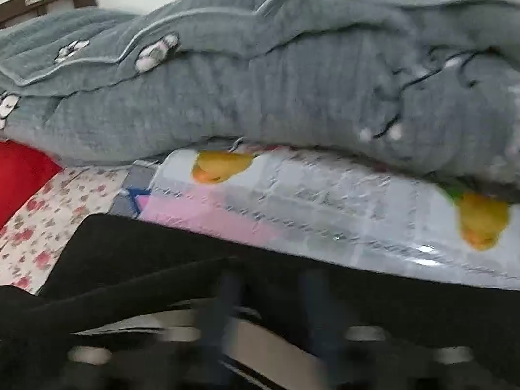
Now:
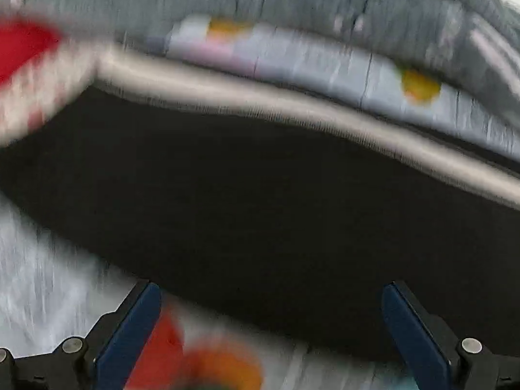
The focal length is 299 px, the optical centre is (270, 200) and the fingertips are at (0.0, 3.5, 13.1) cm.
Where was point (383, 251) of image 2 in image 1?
out of view
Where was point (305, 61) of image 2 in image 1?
[324, 206]
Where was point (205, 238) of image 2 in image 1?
out of view
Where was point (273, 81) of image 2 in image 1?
[276, 249]
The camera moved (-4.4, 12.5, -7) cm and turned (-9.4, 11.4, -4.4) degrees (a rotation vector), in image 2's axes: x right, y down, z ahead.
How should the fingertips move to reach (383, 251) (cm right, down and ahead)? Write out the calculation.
In image 1: out of view, so can't triangulate
Estimated depth ~ 17.3 cm
Right of the camera ~ 6.9 cm
Down from the camera ~ 3.1 cm
From the fingertips = (right, down, depth) - fingertips = (6.9, 3.1, 17.3) - (0.0, 3.5, 13.1) = (6.9, -0.4, 4.2) cm
Between the fingers? no
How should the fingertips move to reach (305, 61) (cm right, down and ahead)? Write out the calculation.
In image 1: (324, 206)
Lens distortion: too large to triangulate
Estimated depth ~ 30.9 cm
Right of the camera ~ 3.9 cm
Down from the camera ~ -15.8 cm
From the fingertips = (right, down, depth) - fingertips = (3.9, -15.8, 30.9) - (0.0, 3.5, 13.1) = (3.9, -19.3, 17.8) cm
Between the fingers? no
